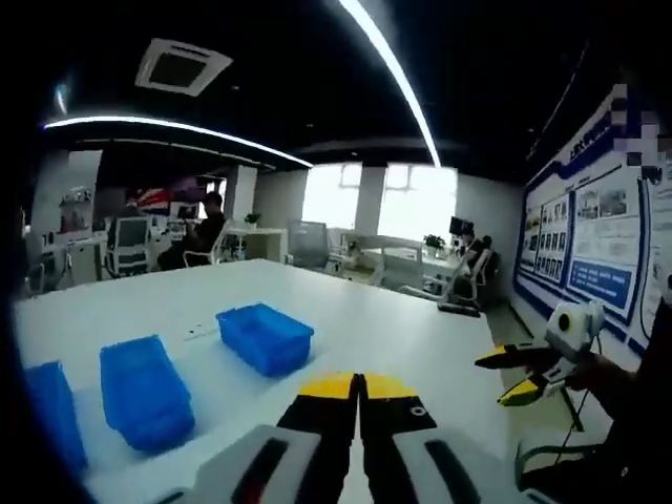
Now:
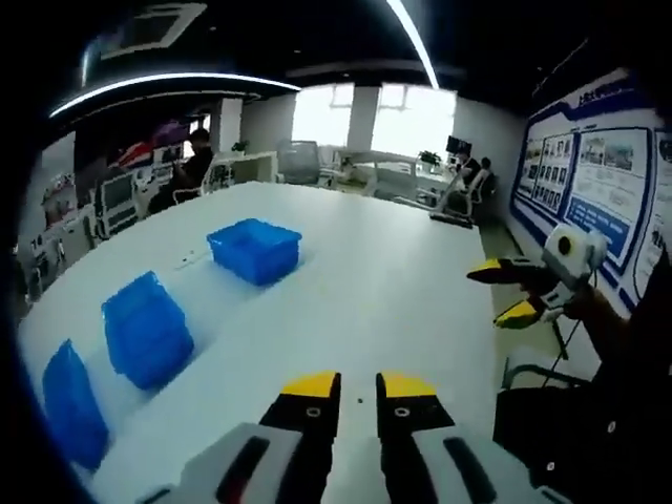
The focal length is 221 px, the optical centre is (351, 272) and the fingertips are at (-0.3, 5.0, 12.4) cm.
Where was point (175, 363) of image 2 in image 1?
[175, 436]
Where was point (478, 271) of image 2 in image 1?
[485, 358]
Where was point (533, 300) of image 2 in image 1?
[535, 378]
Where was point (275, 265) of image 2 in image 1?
[287, 359]
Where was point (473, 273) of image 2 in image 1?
[480, 360]
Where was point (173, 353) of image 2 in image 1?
[173, 426]
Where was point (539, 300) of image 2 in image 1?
[541, 377]
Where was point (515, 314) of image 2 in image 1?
[517, 392]
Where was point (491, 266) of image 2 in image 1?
[498, 352]
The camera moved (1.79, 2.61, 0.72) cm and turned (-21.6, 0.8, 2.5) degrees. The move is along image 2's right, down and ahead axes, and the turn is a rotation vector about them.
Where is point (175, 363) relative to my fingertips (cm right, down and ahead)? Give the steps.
Match in image 1: (175, 436)
Lens distortion: too large to triangulate
Depth ≈ 19.0 cm
Right of the camera ≈ -21.6 cm
Down from the camera ≈ 11.2 cm
From the fingertips = (right, down, depth) - fingertips = (-21.6, 11.2, 19.0) - (-0.3, 5.0, 12.4) = (-21.3, 6.2, 6.6) cm
Would the fingertips close on that exact spot? no
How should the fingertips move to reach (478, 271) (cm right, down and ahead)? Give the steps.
Match in image 1: (485, 358)
Lens distortion: too large to triangulate
Depth ≈ 24.1 cm
Right of the camera ≈ 15.6 cm
Down from the camera ≈ -0.2 cm
From the fingertips = (right, down, depth) - fingertips = (15.6, -0.2, 24.1) - (-0.3, 5.0, 12.4) = (15.9, -5.2, 11.7) cm
Would the fingertips close on that exact spot? no
